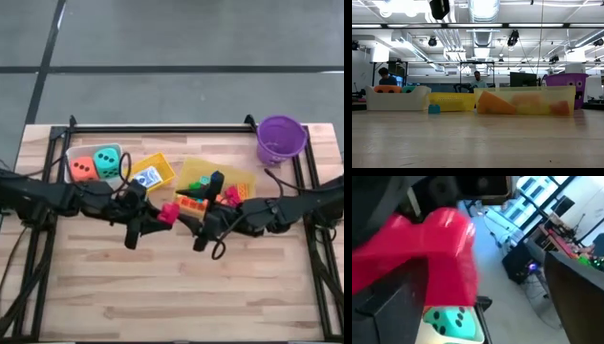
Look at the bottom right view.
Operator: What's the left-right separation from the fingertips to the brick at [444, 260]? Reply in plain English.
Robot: Lining my fingers up with the brick at [444, 260] takes a sideways move of 0.020m left.
